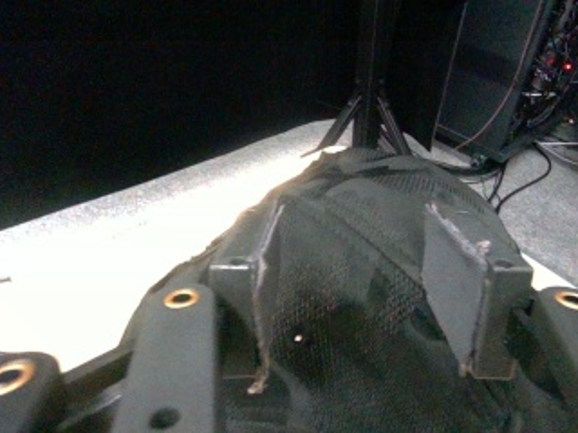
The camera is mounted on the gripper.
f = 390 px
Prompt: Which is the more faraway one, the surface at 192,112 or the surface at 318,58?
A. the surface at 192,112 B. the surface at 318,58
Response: B

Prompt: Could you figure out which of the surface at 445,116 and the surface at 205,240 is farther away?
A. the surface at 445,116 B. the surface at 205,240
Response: A

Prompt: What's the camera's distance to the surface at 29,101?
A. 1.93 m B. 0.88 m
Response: B

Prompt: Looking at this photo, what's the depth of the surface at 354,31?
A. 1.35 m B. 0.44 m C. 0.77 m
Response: A

